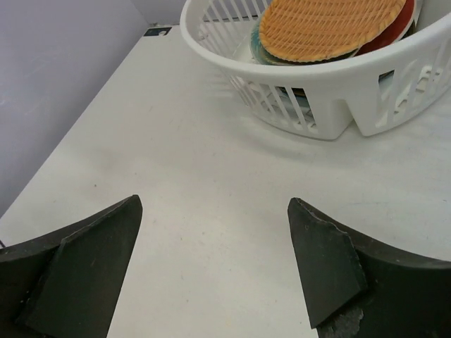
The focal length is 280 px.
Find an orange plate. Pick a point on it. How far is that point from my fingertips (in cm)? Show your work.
Where the fingertips would meet: pixel (213, 203), depth ~ 14.9 cm
Orange plate: pixel (331, 24), depth ~ 32.9 cm
Forward = object depth - fingertip depth = 32.9 - 14.9 = 18.0 cm
Right of the fingertips ~ 13.4 cm
Down from the fingertips ~ -19.5 cm
Total distance = sqrt(forward**2 + right**2 + down**2) = sqrt(18.0**2 + 13.4**2 + (-19.5)**2) = 29.7 cm
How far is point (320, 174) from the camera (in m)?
0.37
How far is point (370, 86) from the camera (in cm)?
27.9
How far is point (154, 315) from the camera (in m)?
0.38
